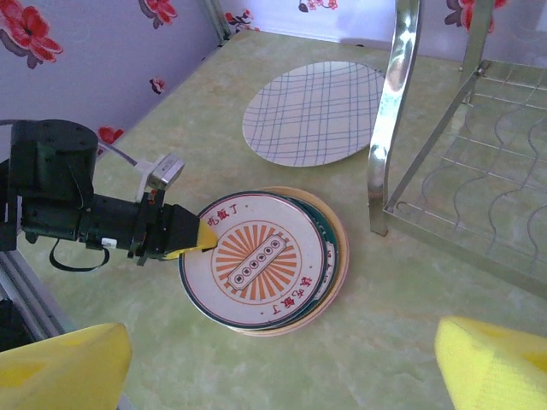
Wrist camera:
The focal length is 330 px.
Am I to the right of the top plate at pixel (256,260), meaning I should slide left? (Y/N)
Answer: Y
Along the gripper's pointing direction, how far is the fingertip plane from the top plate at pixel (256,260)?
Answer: 28.2 centimetres
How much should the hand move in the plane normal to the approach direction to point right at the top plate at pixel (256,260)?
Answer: left by 2.6 centimetres, down by 16.5 centimetres
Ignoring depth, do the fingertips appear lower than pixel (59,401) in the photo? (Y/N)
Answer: N
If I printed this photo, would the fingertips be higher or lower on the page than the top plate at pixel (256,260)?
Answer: lower
